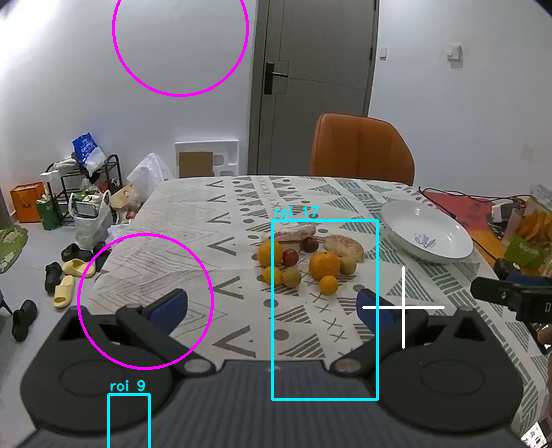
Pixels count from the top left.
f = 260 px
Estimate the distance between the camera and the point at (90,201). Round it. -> I'd estimate 1.4 m.
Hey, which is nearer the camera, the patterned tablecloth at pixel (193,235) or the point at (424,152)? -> The patterned tablecloth at pixel (193,235) sits closer.
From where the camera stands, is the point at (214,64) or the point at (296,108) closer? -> Going with the point at (214,64).
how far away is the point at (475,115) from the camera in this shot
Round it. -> The camera is 0.8 m from the point at (475,115).
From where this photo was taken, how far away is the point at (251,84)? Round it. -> I'd say 1.5 m.
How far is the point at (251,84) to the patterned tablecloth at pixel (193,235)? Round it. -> Just about 1.5 m.
